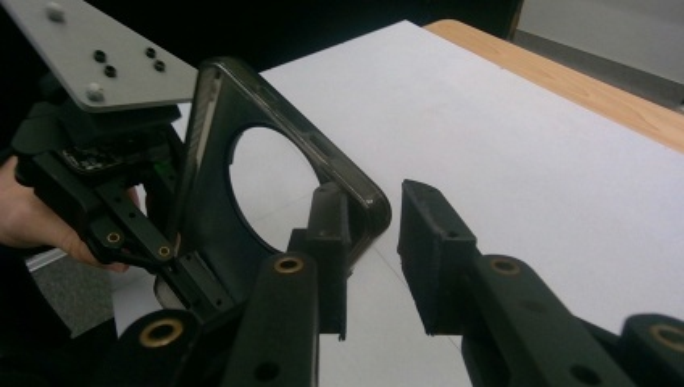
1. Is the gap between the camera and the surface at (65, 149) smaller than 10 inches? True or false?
true
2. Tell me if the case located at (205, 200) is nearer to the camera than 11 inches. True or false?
true
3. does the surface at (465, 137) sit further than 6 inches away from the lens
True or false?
true
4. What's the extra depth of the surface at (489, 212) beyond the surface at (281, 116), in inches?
The gap is 7.8 inches.
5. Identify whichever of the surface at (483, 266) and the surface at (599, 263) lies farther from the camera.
Farther: the surface at (599, 263)
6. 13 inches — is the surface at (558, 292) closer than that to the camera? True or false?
true
